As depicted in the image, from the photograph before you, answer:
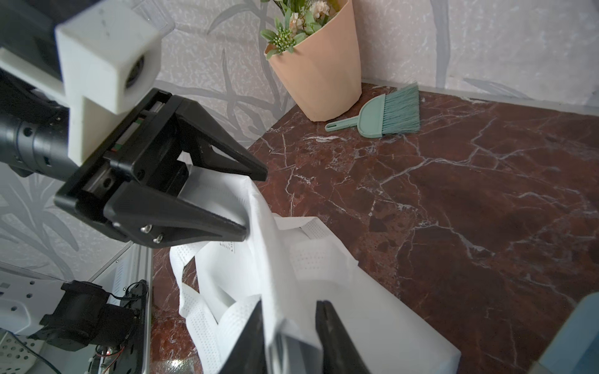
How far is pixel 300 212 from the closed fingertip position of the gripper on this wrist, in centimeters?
30.5

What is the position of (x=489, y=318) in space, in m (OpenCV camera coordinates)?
(0.192, 0.118, 0.205)

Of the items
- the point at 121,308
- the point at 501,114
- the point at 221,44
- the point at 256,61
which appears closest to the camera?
the point at 501,114

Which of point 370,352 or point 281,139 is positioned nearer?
point 370,352

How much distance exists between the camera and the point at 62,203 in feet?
0.370

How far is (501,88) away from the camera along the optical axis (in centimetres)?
35.1

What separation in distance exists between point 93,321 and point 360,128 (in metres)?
0.600

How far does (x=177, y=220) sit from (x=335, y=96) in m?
0.432

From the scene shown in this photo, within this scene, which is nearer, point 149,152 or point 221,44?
point 149,152

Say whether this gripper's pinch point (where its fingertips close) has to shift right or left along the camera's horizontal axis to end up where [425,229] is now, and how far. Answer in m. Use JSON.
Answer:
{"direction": "right", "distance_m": 0.175}

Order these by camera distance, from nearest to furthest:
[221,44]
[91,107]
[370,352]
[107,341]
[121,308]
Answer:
[91,107] → [370,352] → [107,341] → [121,308] → [221,44]

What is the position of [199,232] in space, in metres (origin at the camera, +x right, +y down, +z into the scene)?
(-0.070, 0.031, 0.158)

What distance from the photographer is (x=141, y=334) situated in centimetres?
40.9

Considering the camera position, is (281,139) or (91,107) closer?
(91,107)

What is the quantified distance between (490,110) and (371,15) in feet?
0.993

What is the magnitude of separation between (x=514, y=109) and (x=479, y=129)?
5.0 centimetres

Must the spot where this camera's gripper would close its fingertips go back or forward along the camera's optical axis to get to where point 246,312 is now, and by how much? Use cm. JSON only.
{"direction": "forward", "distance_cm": 2.2}

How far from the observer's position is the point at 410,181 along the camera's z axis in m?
0.328

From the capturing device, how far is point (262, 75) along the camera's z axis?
652mm

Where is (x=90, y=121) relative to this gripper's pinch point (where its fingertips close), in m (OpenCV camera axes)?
(-0.104, -0.083, 0.012)

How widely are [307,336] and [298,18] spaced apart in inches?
19.82

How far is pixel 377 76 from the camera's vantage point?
21.80 inches

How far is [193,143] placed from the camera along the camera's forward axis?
0.173m

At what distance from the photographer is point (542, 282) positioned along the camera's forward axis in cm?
20.2

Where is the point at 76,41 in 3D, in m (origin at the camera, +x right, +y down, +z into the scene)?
(-0.073, -0.046, 0.071)

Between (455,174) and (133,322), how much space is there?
634mm

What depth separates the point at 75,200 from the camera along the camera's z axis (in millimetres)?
114
